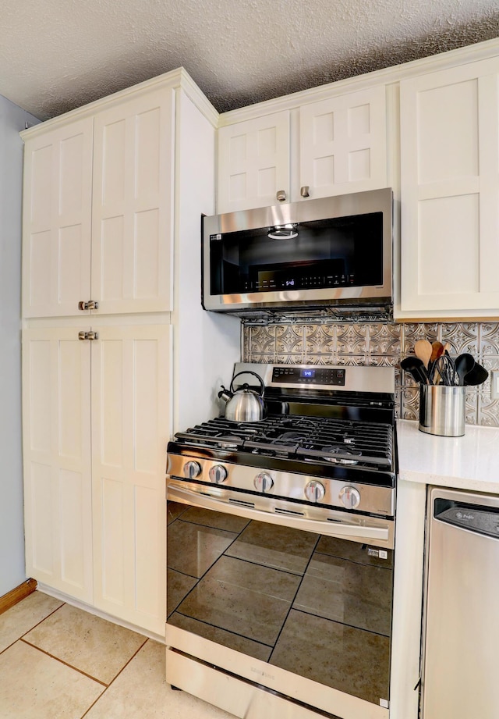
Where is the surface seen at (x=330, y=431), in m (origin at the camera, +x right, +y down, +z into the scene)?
(0.33, 0.29, 1.46)

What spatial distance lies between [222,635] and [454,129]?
200 centimetres

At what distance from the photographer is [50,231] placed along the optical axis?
5.67 feet

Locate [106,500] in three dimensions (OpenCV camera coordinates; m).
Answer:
(-0.63, 0.62, 1.58)

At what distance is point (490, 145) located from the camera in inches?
50.1

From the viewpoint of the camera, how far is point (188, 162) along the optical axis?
1466 mm

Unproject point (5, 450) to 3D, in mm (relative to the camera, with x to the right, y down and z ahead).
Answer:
(-1201, 445, 1772)

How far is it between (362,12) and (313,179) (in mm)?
550

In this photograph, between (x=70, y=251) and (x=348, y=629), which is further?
(x=70, y=251)

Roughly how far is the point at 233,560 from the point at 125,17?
1.97 metres

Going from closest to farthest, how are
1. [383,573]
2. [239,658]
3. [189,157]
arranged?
[383,573] → [239,658] → [189,157]

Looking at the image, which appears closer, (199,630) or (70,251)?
(199,630)

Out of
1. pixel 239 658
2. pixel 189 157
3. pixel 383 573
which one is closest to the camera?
pixel 383 573

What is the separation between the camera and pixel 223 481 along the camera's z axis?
4.05 feet

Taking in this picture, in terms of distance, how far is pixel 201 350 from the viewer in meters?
1.59

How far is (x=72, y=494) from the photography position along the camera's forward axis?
1683 millimetres

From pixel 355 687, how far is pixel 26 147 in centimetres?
261

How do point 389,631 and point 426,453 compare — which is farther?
point 426,453

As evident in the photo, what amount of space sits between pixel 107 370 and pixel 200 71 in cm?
136

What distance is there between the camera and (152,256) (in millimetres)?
1458

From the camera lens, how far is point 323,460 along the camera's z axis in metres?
1.13

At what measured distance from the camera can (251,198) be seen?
62.5 inches

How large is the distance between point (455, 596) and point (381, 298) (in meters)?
0.97
